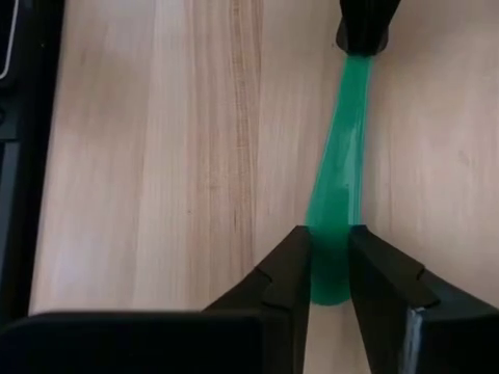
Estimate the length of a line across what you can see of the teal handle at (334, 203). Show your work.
Actual size ≈ 7.8 cm
Endpoints: (327, 305), (344, 65)
Apparent size = √((344 − 327)² + (305 − 65)²) = 241 px
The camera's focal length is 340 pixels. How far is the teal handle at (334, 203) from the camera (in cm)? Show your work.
Distance = focal length × actual size / apparent size = 340 × 7.8 / 241 = 11.0 cm
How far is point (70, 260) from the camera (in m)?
0.128
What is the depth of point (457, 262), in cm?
10.3
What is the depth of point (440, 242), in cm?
10.4
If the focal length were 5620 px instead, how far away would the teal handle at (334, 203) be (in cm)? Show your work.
Distance = focal length × actual size / apparent size = 5620 × 7.8 / 241 = 181.9 cm
